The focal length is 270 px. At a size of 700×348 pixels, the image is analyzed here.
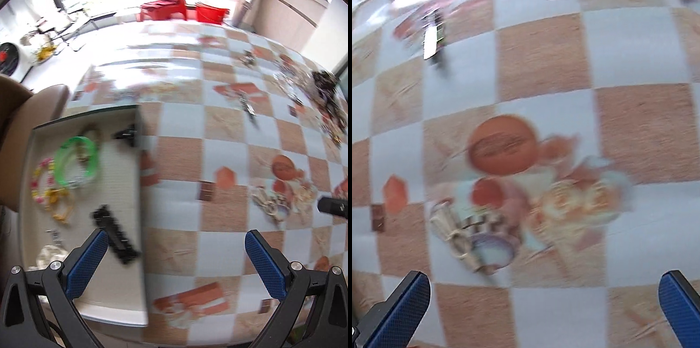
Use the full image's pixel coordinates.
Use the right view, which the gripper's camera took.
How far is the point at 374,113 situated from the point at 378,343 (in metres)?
0.222

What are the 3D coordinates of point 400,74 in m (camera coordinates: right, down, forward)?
(-0.116, -0.092, 0.220)

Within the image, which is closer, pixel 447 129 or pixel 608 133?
pixel 608 133

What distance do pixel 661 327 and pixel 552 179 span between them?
0.126 m

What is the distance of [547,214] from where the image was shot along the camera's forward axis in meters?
0.173

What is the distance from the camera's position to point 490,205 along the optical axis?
0.185 m

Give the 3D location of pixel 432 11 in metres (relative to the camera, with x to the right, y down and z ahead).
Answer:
(-0.090, -0.154, 0.215)

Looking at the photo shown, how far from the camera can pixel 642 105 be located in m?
0.158

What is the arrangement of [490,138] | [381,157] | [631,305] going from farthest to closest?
[381,157], [490,138], [631,305]

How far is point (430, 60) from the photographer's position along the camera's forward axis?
0.688 ft

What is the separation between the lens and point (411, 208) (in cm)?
20.7

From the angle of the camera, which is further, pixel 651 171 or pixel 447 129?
pixel 447 129

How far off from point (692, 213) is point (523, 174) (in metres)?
0.112

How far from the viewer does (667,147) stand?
0.499ft

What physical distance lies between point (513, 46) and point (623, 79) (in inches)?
3.28

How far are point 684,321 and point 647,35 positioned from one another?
173 mm

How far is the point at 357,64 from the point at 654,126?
0.299 metres

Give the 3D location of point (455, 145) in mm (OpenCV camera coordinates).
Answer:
(-52, -21, 196)

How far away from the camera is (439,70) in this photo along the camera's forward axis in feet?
0.675

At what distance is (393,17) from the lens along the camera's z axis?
0.233 m

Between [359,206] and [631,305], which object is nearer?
[631,305]

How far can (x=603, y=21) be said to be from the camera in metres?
0.168

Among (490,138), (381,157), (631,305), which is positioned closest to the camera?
(631,305)
